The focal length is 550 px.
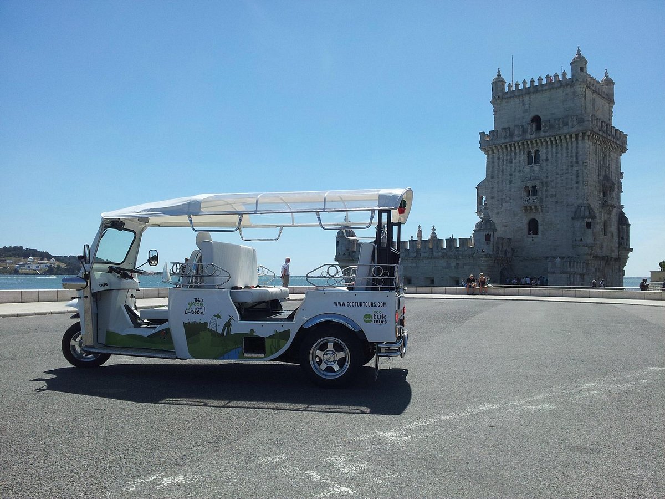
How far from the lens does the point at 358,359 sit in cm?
659

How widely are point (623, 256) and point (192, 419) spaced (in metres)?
52.3

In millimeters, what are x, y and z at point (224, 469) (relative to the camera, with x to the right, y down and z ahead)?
(-782, 1586, 3982)

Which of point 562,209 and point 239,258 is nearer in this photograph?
point 239,258

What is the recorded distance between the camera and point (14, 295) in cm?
2045

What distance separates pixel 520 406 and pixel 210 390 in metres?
3.57

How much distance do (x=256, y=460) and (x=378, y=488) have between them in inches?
39.5

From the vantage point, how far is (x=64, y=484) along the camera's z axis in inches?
146

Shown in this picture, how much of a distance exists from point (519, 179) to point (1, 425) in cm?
4842

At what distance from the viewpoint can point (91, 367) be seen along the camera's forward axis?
7.94m

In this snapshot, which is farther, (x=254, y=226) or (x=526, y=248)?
(x=526, y=248)

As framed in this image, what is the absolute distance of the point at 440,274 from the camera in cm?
4888

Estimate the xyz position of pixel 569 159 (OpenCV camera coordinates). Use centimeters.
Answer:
(1971, -743, 4581)

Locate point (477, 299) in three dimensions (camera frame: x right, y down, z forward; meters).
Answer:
(7.76, 2.68, 29.45)

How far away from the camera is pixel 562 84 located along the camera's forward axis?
46.8 meters

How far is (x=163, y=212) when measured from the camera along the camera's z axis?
292 inches

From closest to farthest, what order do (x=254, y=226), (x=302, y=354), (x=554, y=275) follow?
(x=302, y=354) < (x=254, y=226) < (x=554, y=275)

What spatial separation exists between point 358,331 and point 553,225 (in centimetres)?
4386

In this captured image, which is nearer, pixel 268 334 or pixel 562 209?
pixel 268 334

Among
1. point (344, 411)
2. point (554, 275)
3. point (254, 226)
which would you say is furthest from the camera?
point (554, 275)

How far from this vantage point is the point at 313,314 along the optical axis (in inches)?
269

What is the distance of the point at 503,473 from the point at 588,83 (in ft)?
162

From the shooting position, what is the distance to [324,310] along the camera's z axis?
6.83 meters
